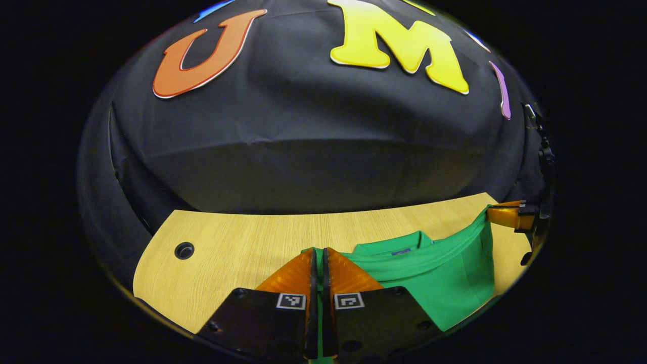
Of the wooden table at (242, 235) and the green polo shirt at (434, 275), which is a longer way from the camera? the wooden table
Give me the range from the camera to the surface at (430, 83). ~8.0 inches
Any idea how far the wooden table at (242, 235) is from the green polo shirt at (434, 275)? ~14.0 inches
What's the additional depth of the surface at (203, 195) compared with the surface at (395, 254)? ~2.7 inches
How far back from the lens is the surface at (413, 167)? ~12.0 inches
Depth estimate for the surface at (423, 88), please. ~8.3 inches
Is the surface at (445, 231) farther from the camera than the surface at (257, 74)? yes
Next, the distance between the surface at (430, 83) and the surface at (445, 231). ~14.2 inches
